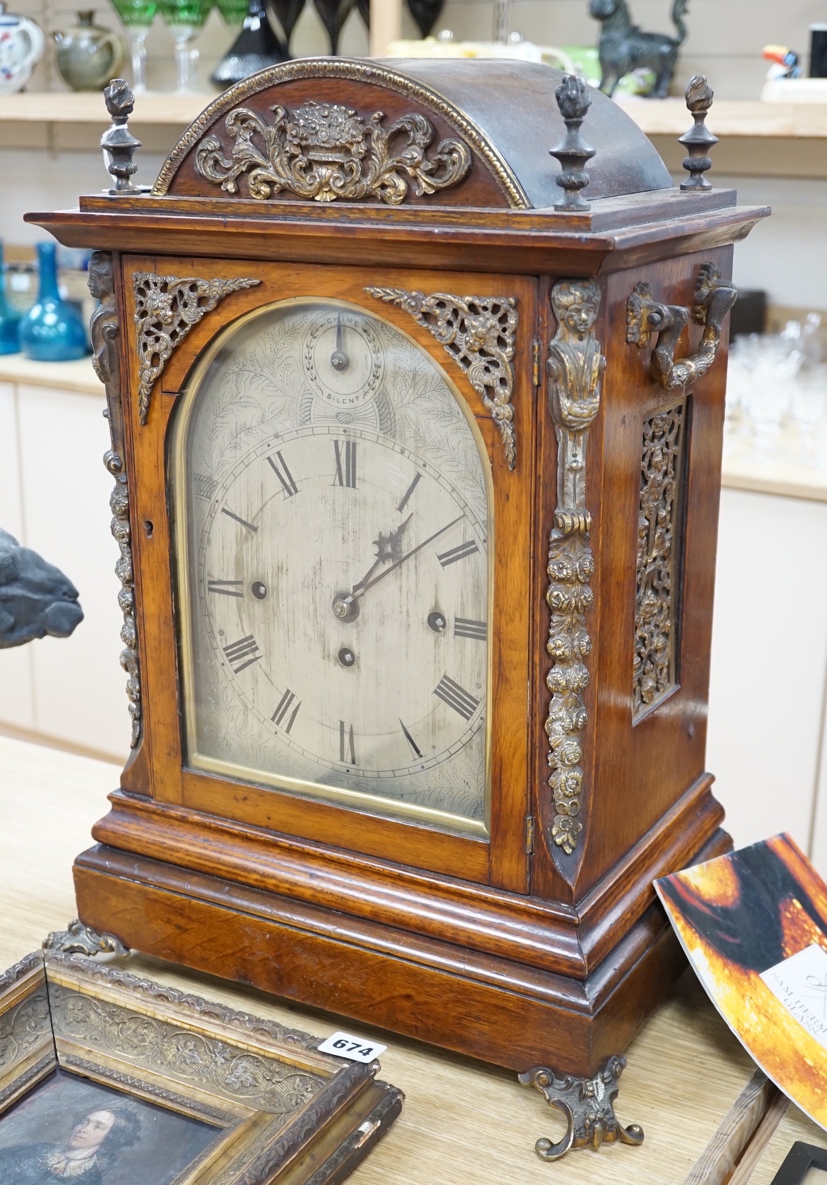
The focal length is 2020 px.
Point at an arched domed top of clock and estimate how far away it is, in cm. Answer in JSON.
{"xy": [402, 137], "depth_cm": 110.2}
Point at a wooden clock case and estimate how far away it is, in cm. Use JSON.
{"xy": [647, 785], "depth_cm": 124.4}
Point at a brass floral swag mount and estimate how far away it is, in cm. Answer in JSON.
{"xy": [569, 545], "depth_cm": 111.5}
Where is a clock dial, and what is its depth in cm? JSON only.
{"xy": [333, 568], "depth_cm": 120.3}
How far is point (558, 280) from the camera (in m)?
1.074
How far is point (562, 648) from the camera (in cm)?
112.7
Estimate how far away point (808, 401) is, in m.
2.425
